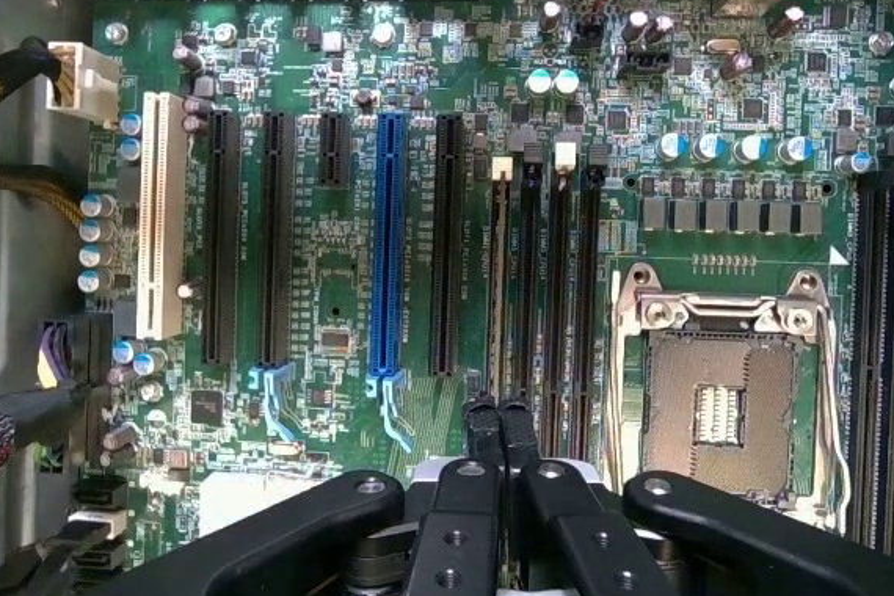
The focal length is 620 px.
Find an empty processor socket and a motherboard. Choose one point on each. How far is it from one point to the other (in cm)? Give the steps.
Empty processor socket: pixel (723, 403), depth ≈ 21.1 cm
Motherboard: pixel (323, 258), depth ≈ 22.3 cm
Offset in the image plane ≈ 14.9 cm
Depth offset = 22.3 - 21.1 = 1.2 cm
Total distance = sqrt(offset in the image plane^2 + depth offset^2) = sqrt(14.9^2 + 1.2^2) = 14.9 cm
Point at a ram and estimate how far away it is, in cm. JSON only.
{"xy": [499, 270], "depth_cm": 21.4}
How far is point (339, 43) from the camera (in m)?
0.220
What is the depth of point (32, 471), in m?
0.219
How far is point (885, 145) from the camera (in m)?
0.206
